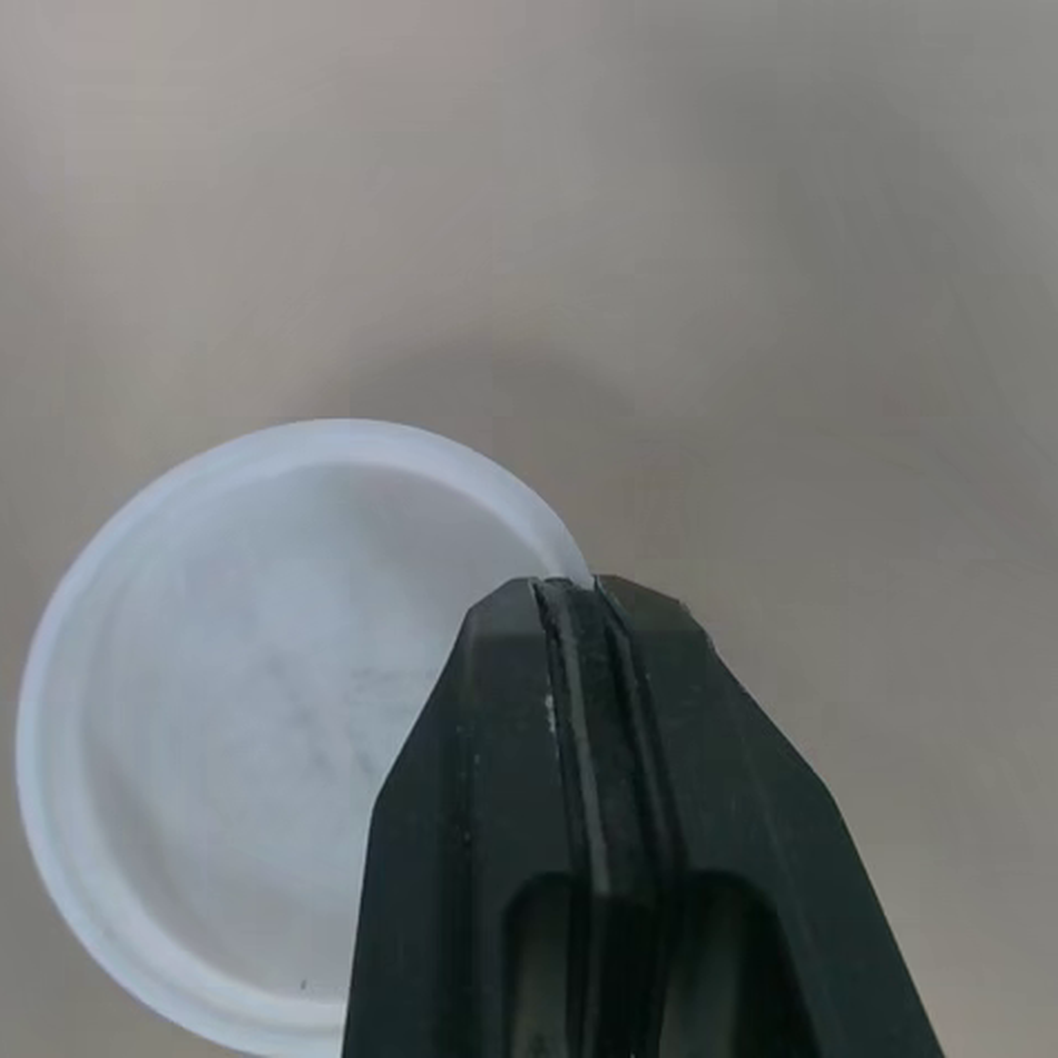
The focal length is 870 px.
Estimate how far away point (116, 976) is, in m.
0.089
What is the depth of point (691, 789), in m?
0.060
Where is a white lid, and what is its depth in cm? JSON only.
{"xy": [241, 644], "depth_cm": 10.8}
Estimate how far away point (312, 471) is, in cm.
10.8
